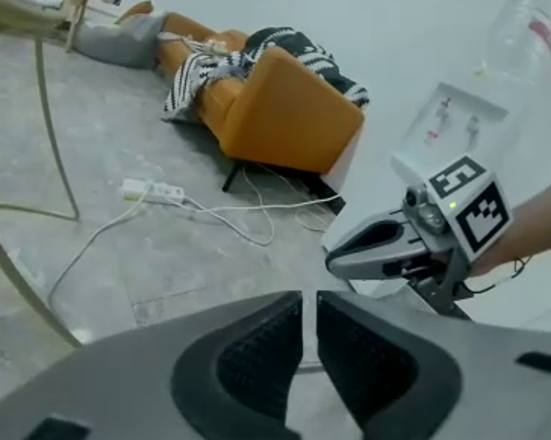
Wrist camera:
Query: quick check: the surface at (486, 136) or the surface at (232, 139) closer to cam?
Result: the surface at (486, 136)
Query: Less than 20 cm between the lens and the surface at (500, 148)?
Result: no
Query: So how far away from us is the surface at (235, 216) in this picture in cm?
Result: 79.9 cm
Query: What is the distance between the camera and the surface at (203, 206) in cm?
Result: 75.8 cm
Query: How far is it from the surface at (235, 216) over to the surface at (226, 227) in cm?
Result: 7.5 cm
